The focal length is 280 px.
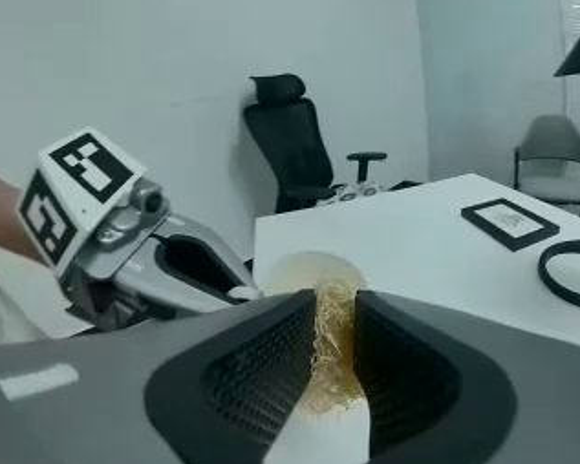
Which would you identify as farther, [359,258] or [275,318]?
[359,258]

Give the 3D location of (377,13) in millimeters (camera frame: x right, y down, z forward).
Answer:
(620, -1621, 1570)

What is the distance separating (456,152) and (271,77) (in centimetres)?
157.6

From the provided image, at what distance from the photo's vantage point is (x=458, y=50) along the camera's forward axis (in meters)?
1.503

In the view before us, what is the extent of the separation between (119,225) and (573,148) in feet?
6.418

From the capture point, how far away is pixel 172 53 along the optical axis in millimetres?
1184

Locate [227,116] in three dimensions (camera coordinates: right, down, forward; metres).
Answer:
(-0.358, -0.617, 1.427)

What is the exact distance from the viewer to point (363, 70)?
1.682 meters

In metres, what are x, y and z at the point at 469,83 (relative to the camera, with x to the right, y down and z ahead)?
(1.319, -1.057, 1.557)

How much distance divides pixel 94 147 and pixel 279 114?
4.339 feet

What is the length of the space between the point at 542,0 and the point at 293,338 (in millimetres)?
2201

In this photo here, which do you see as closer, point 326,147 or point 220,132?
point 220,132

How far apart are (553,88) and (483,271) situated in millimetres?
1793

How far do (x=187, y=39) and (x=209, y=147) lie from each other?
583 mm

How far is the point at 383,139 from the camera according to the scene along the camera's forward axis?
1.946 m

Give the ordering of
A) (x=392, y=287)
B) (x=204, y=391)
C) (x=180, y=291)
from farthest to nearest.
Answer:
(x=392, y=287) > (x=180, y=291) > (x=204, y=391)

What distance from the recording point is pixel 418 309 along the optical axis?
0.091 meters

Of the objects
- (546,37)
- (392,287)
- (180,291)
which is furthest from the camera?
(546,37)

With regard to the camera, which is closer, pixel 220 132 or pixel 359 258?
pixel 359 258

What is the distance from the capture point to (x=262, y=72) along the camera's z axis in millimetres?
1417

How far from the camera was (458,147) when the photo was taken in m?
1.861

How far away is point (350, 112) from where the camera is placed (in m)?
1.755

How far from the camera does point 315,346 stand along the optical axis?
4.75 inches
